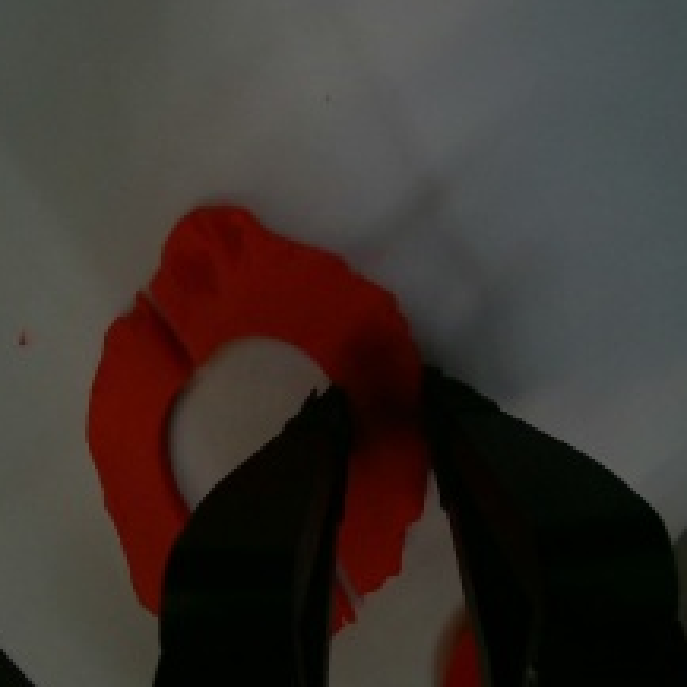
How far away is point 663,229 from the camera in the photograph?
13.3 centimetres

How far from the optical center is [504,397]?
146mm

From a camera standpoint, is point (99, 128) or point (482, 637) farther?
point (99, 128)

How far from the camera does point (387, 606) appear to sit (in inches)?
6.53

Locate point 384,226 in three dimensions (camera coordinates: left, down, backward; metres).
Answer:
(-0.011, -0.024, -0.137)

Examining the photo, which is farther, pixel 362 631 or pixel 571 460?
pixel 362 631

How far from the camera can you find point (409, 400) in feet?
0.471

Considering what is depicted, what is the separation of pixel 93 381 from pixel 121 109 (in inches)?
2.33

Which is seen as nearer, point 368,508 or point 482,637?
point 482,637

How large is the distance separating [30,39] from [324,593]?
128 mm

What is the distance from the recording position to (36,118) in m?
0.134

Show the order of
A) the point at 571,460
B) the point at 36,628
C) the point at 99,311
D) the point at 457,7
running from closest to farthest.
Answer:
1. the point at 571,460
2. the point at 457,7
3. the point at 99,311
4. the point at 36,628

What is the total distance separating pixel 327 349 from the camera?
0.142m

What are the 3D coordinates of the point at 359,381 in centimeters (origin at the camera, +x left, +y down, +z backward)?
(-0.5, 0.8, -14.3)

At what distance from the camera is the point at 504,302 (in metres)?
0.140

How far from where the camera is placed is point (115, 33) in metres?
0.129

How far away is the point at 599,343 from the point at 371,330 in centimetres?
6.7

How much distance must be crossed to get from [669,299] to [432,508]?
8.4 cm

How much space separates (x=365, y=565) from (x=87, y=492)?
90mm

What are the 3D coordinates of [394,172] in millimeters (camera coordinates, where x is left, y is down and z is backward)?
(-14, -34, -133)

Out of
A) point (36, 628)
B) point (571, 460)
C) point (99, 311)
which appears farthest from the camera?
point (36, 628)

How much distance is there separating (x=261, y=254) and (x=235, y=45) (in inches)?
1.59

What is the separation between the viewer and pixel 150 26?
5.03 inches
